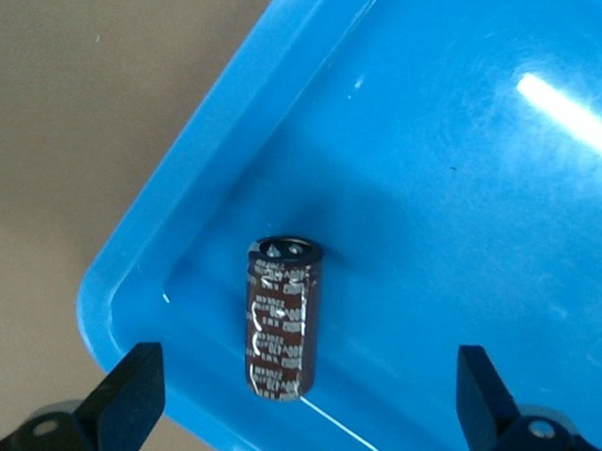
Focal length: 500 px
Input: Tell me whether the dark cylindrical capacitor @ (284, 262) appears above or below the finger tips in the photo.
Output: Above.
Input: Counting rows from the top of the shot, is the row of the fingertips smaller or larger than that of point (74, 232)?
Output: Larger.
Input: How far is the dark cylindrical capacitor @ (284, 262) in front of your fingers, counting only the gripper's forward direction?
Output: 2.6 cm.
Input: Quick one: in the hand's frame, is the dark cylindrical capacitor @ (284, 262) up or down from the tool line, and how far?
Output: Up by 3.1 cm.
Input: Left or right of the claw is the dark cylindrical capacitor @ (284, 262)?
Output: Left.
